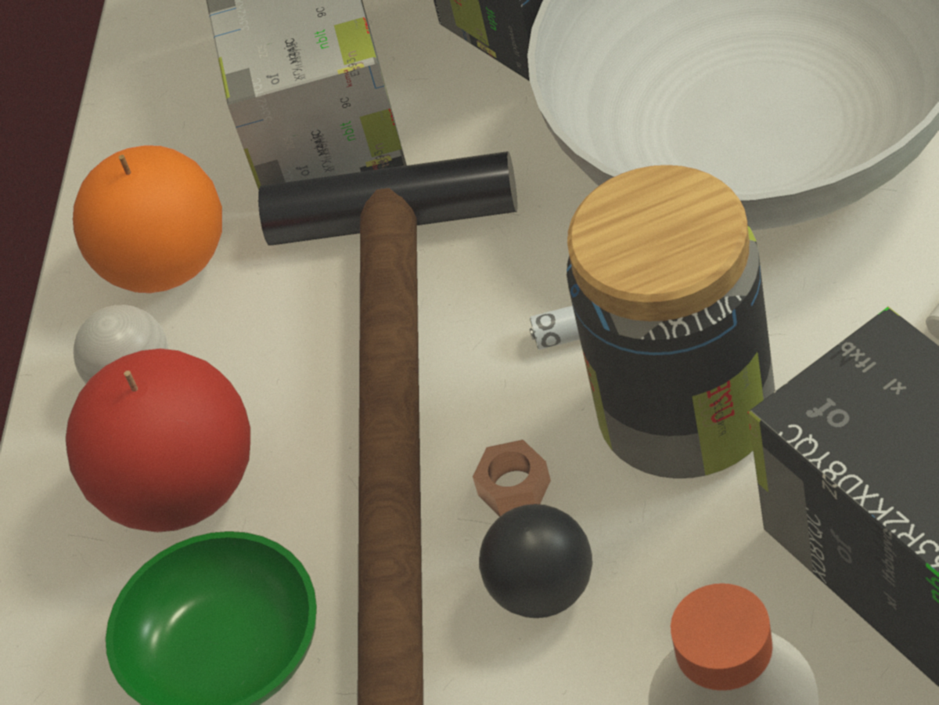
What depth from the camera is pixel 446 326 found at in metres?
0.99

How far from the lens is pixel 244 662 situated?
89.5cm

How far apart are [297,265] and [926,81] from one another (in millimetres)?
282

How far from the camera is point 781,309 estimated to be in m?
0.96

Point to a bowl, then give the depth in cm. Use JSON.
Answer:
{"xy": [743, 93], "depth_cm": 103.3}

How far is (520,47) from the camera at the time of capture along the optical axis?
3.446 ft

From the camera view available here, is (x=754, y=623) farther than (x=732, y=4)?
No

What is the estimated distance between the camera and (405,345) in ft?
3.13

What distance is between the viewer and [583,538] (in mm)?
871

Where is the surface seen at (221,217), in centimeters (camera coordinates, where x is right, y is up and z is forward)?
(-10.7, 5.8, 101.2)

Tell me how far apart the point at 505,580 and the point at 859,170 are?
21.8 centimetres

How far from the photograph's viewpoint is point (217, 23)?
1025 mm

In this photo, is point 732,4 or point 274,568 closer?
point 274,568

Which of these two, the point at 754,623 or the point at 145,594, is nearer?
the point at 754,623

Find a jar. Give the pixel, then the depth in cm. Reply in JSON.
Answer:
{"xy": [670, 319], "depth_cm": 83.7}

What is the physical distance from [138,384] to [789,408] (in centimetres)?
25.4

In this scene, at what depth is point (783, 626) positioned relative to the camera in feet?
2.85

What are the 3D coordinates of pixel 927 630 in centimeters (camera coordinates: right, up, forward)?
(16.0, -9.7, 81.7)

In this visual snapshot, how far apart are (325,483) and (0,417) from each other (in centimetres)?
101.6
